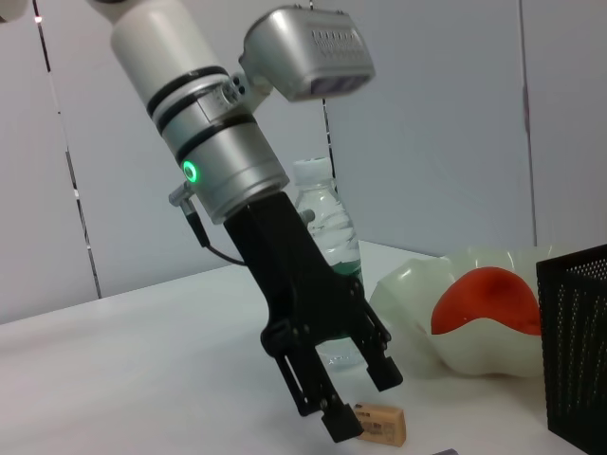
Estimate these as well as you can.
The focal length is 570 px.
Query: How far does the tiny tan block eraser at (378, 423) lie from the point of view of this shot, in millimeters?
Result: Somewhere near 368 mm.
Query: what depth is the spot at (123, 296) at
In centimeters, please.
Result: It's roughly 81.9 cm from the lens.
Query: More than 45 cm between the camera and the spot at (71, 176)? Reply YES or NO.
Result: YES
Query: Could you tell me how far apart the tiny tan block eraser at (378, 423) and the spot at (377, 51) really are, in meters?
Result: About 0.575 m, straight-line.
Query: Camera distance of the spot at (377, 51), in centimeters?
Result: Maybe 80.4 cm.
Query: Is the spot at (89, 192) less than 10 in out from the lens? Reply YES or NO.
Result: NO
